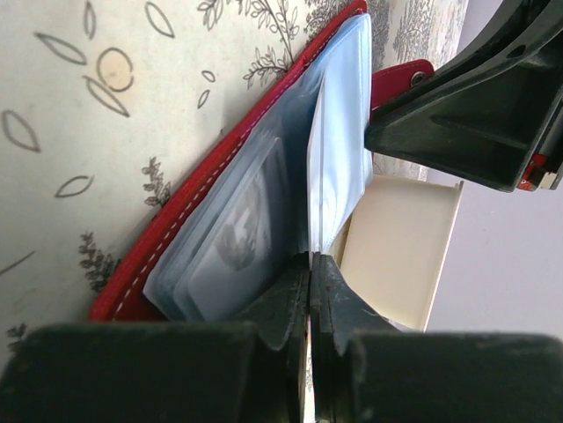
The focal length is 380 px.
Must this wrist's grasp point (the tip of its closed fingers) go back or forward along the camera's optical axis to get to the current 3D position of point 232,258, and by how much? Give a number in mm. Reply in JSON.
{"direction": "back", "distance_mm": 43}

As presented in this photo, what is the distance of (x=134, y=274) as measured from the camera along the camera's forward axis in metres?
0.08

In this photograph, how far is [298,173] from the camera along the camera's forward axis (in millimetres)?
136

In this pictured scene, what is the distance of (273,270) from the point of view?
0.13 meters

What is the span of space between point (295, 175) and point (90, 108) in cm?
7.7

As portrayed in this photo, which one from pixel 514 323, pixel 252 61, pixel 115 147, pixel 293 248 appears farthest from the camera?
pixel 514 323

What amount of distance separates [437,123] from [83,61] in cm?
15.4

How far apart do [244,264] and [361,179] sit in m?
0.10

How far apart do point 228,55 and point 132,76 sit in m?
0.03

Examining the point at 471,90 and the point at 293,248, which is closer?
the point at 293,248

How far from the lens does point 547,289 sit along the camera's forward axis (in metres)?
0.68

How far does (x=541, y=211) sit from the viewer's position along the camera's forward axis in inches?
26.07

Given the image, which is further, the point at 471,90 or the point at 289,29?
the point at 471,90

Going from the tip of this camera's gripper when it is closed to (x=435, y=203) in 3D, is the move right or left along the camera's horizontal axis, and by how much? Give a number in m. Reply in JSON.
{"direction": "right", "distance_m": 0.075}

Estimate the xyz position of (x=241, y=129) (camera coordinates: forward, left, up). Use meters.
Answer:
(0.106, 0.011, 0.023)

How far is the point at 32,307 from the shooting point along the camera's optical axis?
0.07 meters

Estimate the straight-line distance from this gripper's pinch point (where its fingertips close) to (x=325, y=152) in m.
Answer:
0.04

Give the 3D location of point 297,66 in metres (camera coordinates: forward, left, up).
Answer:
(0.127, -0.006, 0.049)

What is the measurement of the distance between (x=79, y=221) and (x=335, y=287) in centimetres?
6.2

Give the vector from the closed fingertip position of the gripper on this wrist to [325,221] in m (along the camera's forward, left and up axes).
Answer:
(0.014, -0.007, 0.016)

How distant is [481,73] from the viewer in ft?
0.53

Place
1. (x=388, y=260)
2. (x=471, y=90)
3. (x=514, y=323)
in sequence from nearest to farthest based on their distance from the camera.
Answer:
(x=471, y=90) → (x=388, y=260) → (x=514, y=323)

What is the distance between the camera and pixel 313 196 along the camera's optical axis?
0.14m

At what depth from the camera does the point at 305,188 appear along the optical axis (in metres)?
0.14

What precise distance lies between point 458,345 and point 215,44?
0.08 metres

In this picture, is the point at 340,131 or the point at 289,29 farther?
the point at 340,131

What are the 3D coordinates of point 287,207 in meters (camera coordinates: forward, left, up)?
(0.132, -0.002, 0.001)
